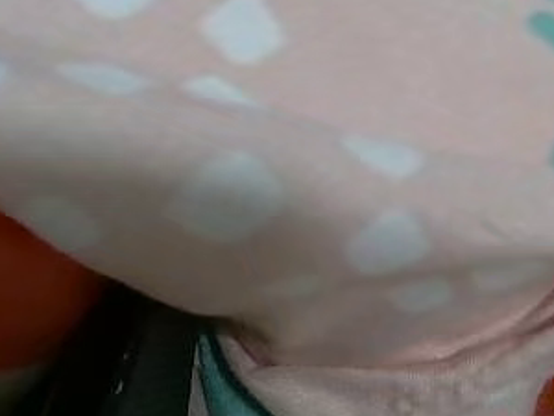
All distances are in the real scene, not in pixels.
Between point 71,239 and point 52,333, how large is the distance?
16 mm

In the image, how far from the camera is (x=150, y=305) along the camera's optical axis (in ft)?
0.28

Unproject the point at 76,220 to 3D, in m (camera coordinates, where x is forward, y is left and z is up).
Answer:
(0.069, 0.018, -0.001)

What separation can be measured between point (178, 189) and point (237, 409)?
4.1 centimetres

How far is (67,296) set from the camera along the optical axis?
0.08 metres

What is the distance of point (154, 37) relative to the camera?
0.235ft

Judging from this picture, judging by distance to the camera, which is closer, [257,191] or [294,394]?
[257,191]

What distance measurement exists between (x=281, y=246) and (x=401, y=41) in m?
0.03

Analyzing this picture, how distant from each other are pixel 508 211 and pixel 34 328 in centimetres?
5.1

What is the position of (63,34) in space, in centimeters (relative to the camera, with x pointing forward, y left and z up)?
(6.9, 1.9, 1.6)

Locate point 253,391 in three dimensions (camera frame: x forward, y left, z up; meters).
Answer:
(0.094, 0.003, -0.022)

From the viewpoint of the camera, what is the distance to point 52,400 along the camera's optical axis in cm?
7.7

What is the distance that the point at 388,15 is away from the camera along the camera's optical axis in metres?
0.08

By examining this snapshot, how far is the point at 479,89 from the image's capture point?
0.09m

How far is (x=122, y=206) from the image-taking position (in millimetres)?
67

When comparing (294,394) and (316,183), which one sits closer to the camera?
(316,183)

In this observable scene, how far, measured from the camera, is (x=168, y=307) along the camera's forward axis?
89 millimetres

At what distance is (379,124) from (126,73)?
0.03 m

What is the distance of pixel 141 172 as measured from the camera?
6.4 cm

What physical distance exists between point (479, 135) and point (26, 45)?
48 millimetres
